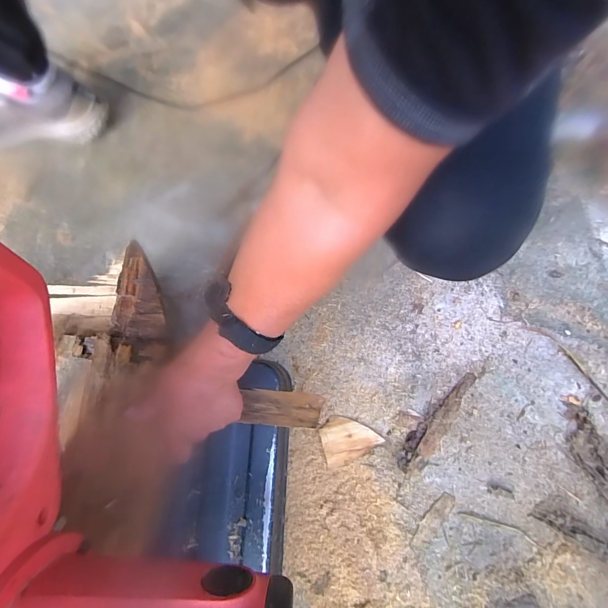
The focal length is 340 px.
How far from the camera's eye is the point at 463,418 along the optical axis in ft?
1.54

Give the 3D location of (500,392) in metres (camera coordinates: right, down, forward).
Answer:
(0.274, 0.124, 0.482)

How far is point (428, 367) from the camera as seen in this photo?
0.49m

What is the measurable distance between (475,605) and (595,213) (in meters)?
0.64

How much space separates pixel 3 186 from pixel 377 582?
79.5 cm

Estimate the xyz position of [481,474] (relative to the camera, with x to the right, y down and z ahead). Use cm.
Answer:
(22.8, 22.0, 44.4)

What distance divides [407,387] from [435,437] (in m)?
0.07

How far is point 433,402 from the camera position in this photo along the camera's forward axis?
1.559 ft

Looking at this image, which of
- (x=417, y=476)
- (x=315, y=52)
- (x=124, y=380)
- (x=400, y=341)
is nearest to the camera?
(x=124, y=380)

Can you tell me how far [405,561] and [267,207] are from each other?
44.5 cm

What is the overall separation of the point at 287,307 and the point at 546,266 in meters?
0.55

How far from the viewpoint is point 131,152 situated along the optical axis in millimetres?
594

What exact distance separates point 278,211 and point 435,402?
0.37m

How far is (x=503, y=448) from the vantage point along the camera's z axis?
0.46 metres

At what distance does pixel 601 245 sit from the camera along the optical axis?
60.4 centimetres

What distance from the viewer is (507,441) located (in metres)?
0.46

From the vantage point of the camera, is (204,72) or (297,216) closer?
(297,216)

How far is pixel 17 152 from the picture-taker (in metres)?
0.58

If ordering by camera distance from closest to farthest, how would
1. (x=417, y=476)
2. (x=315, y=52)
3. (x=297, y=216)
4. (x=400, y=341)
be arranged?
1. (x=297, y=216)
2. (x=417, y=476)
3. (x=400, y=341)
4. (x=315, y=52)

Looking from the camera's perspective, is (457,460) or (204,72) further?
(204,72)

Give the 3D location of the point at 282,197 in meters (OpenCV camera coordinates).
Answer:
(-0.015, -0.071, 0.230)

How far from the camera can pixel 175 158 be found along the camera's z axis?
0.60 metres

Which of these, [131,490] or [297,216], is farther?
[131,490]
